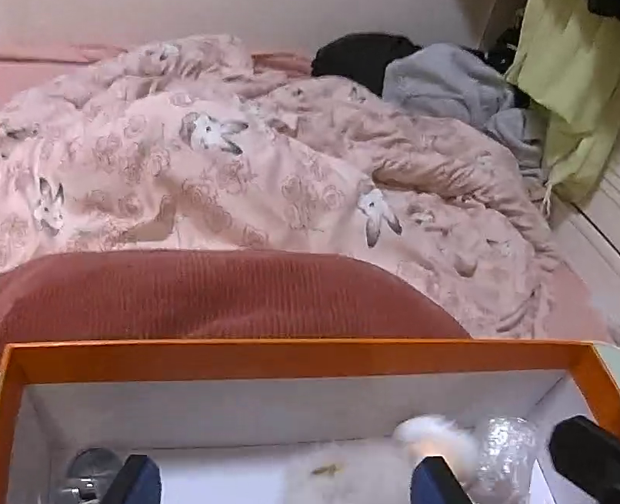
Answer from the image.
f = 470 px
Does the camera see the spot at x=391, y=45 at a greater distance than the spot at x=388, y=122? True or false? true
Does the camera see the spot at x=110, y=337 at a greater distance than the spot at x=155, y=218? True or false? false
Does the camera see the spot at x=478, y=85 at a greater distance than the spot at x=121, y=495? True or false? true
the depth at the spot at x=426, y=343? 164 millimeters
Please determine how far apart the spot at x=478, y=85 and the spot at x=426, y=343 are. 1072 millimeters
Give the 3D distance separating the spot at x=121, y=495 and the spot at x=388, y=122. 971 millimeters
